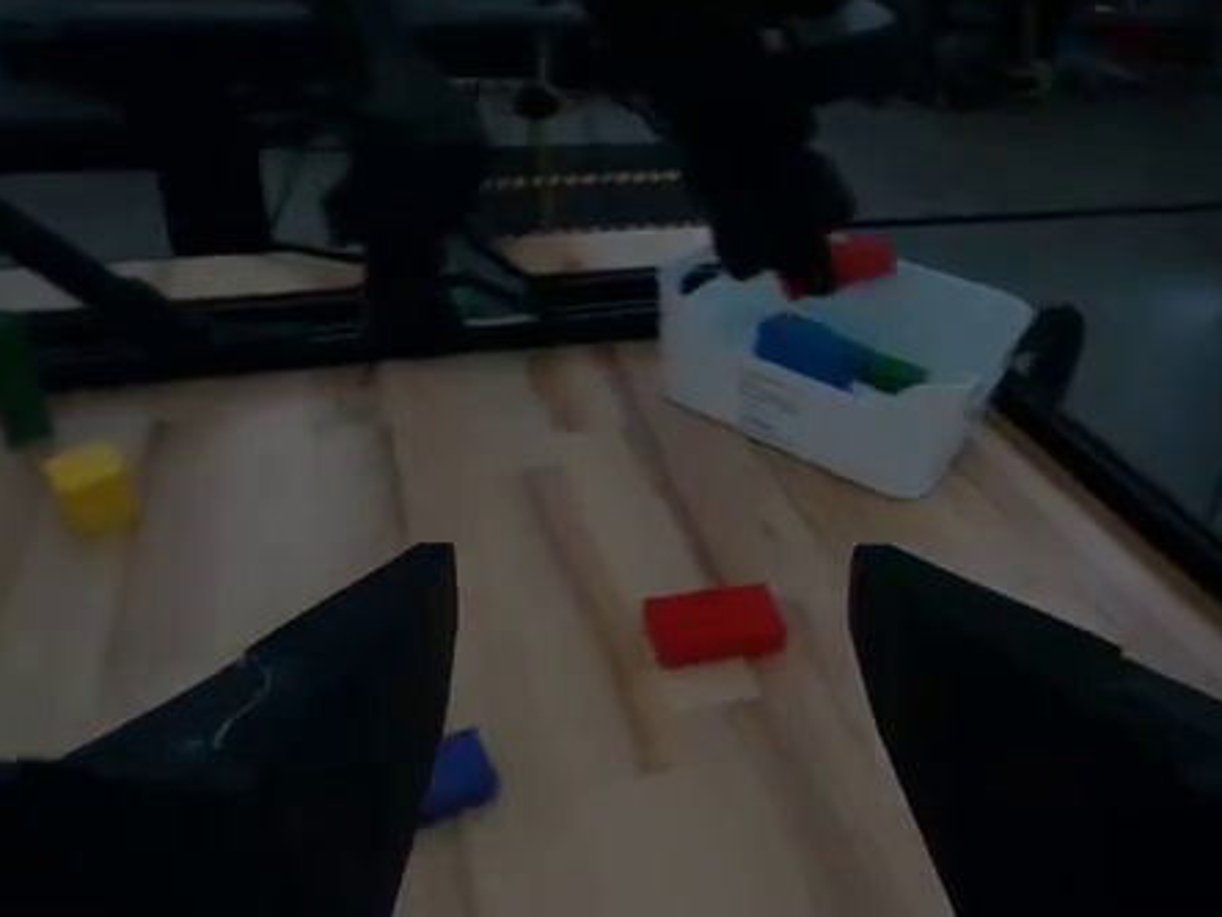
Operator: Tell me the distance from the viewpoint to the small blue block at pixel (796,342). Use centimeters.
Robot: ~57.1cm.
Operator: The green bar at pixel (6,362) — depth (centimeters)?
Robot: ~47.4cm.
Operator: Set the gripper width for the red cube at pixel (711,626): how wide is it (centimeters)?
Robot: ~3.0cm.
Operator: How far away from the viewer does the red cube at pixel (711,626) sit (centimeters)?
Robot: ~39.7cm.
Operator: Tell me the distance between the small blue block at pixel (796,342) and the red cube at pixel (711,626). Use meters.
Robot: ~0.239m.
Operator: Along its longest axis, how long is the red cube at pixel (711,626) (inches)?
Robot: ~2.4in.
